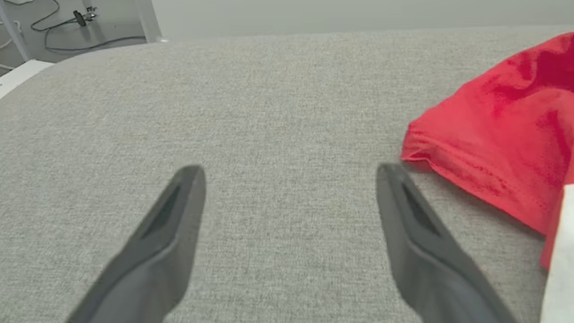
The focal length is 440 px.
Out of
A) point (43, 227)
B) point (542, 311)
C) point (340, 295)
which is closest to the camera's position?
point (542, 311)

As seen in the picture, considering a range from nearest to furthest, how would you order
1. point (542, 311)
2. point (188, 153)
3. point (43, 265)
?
point (542, 311) < point (43, 265) < point (188, 153)

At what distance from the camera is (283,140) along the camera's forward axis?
10.43 inches

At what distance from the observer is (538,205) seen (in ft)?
0.649

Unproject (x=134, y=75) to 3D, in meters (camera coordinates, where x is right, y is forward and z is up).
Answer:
(-0.131, 0.365, 0.074)

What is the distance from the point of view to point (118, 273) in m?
0.073

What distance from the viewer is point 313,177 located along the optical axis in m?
0.238

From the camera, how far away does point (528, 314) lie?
0.171m

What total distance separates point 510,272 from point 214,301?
0.417ft

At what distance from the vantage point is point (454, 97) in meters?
0.231

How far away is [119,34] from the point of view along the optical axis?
1.360 meters

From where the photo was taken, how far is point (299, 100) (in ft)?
0.976

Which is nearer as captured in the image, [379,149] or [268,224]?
[268,224]

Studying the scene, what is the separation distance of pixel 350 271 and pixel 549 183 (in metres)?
0.102

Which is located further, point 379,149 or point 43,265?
point 379,149

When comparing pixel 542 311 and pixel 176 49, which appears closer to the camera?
pixel 542 311

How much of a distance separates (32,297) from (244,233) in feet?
0.345

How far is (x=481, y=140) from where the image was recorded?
21.4 centimetres

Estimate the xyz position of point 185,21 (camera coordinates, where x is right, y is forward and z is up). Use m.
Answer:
(-0.159, 0.670, 0.221)

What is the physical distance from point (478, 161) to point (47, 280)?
8.54 inches

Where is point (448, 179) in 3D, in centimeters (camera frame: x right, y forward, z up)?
(7.9, 21.4, -0.9)

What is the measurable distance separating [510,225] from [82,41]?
1443 millimetres

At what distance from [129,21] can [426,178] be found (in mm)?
1432
